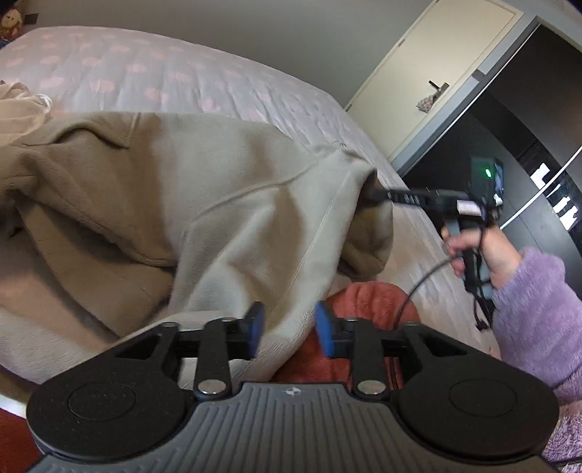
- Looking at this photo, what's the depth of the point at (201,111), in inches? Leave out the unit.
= 22.2
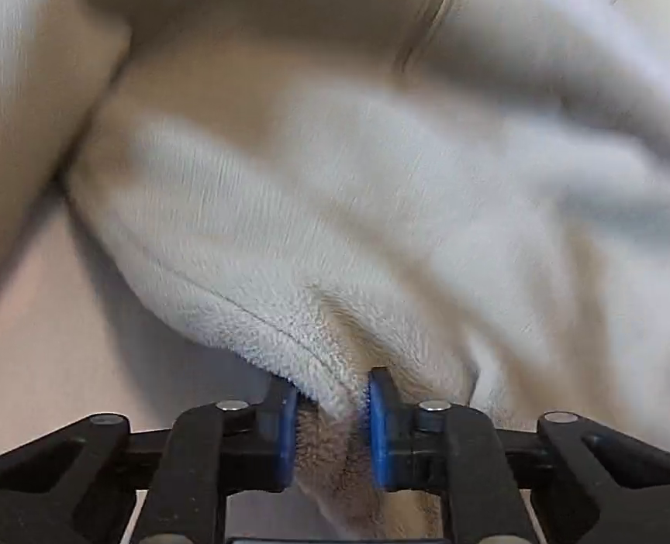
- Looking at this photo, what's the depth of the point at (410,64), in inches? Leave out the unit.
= 14.8
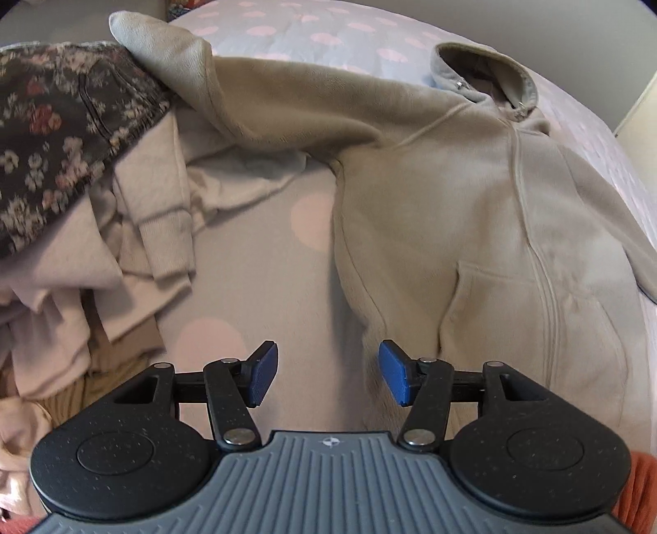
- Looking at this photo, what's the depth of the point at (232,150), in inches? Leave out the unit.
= 12.6
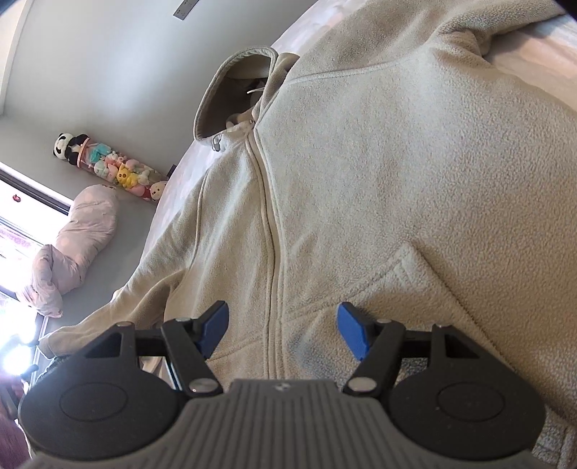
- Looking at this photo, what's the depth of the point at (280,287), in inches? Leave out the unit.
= 8.3
